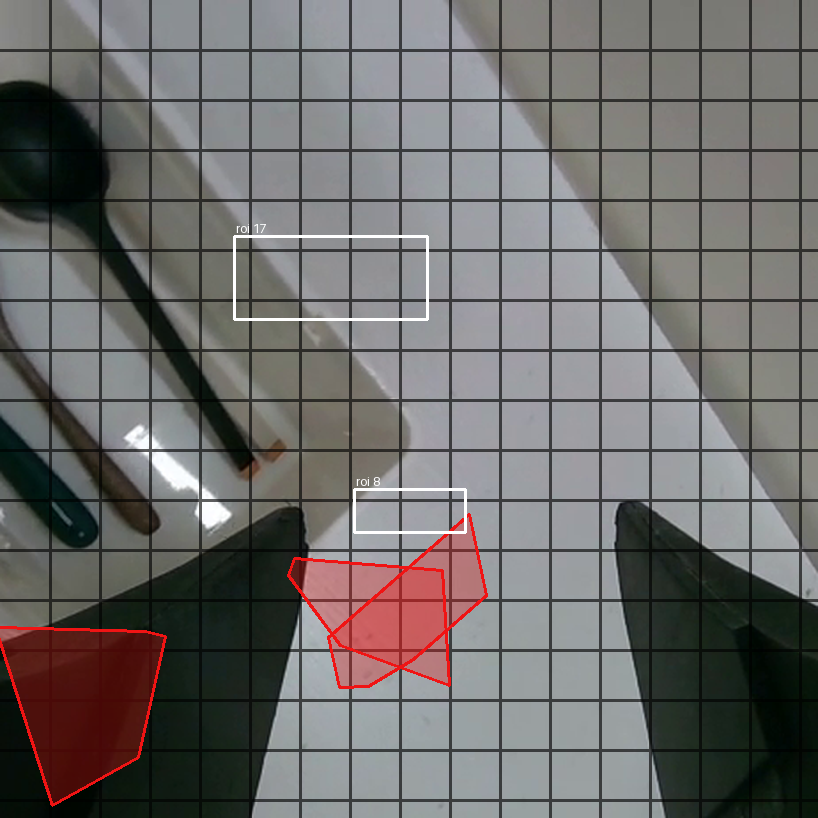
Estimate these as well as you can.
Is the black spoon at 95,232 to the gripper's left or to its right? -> left
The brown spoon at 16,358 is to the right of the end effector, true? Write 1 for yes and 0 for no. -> 0
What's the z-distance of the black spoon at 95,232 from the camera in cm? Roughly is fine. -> 27 cm
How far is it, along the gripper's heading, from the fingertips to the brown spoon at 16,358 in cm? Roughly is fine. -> 12 cm
